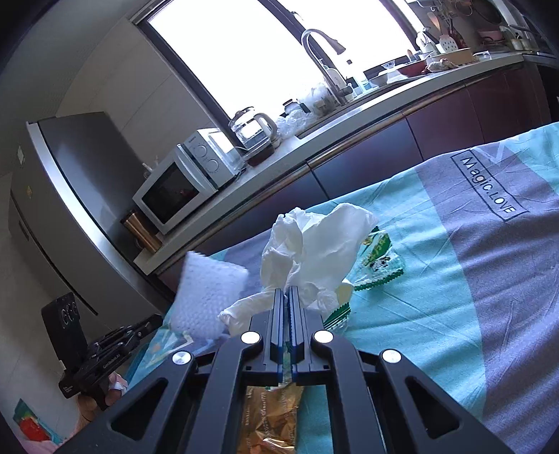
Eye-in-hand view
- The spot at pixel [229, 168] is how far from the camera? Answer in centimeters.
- approximately 83.3cm
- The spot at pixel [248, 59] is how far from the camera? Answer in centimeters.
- approximately 100.2cm
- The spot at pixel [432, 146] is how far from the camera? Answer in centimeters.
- approximately 54.6cm
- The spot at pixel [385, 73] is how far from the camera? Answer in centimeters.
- approximately 86.5cm
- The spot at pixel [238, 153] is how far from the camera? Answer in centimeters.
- approximately 104.7cm
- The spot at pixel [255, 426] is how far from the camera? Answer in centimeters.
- approximately 11.9cm
